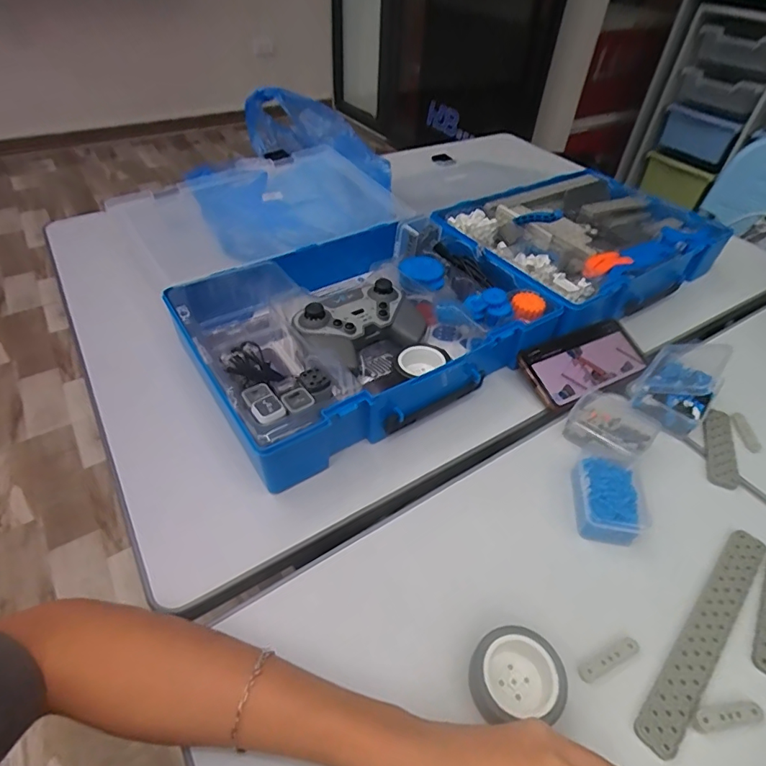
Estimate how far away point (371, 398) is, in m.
0.497
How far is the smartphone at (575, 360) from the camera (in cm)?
53.2
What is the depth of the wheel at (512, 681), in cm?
31.6
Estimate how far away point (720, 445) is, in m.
0.468
